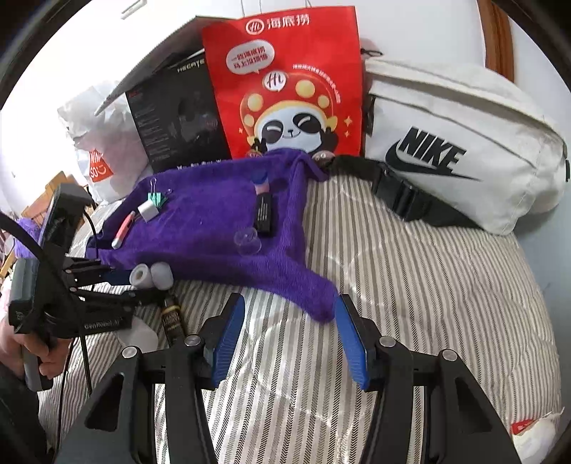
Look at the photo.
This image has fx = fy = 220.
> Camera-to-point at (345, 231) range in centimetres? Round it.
~24 cm
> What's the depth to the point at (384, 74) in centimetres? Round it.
~21 cm
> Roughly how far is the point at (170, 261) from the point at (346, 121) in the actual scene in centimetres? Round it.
~30 cm
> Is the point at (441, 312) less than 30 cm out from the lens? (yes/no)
yes
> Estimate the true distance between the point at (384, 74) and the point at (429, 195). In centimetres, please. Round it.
~17 cm
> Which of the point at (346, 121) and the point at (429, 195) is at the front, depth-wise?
the point at (429, 195)
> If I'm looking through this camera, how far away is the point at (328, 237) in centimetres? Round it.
~24 cm
